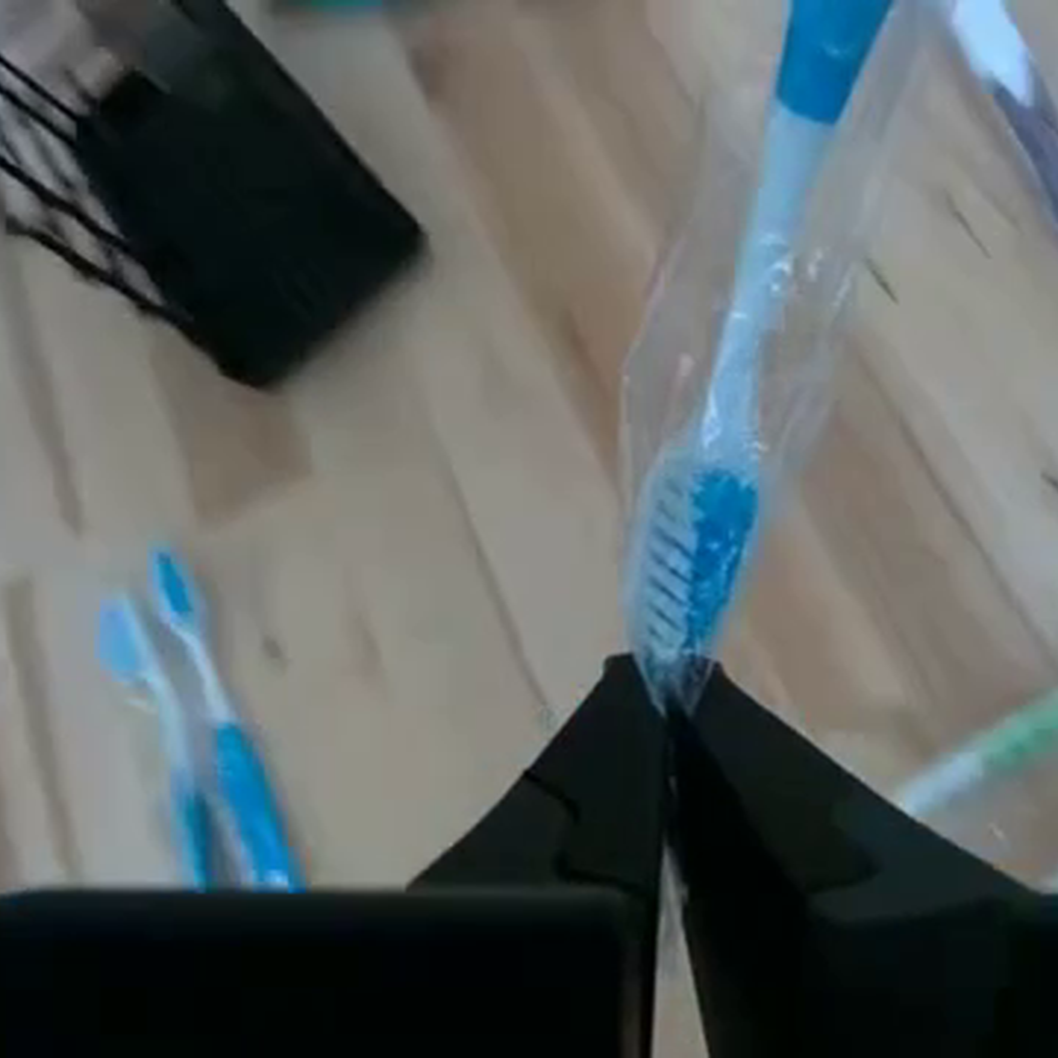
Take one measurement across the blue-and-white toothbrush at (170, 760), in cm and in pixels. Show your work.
Actual span ≈ 9.1 cm
Endpoints: (109, 601), (210, 862)
Span in pixels = √((210 - 109)² + (862 - 601)²) = 280 px
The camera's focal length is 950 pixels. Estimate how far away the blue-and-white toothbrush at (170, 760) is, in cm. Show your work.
Distance = focal length × actual span / span in pixels = 950 × 9.1 / 280 = 30.9 cm
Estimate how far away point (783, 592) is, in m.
0.256
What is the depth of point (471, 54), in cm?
33.5
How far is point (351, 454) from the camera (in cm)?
31.1
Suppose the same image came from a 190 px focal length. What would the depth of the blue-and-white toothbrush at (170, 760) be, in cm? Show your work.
Distance = focal length × actual span / span in pixels = 190 × 9.1 / 280 = 6.2 cm
